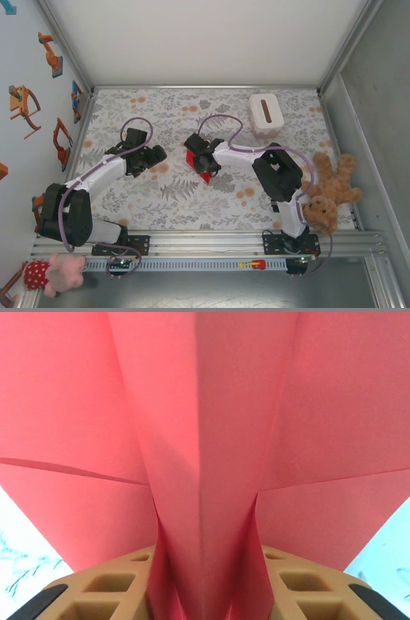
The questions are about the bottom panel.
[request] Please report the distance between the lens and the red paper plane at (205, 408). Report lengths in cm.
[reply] 5.6
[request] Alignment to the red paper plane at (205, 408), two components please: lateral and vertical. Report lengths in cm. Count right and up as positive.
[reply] [-0.1, +5.8]
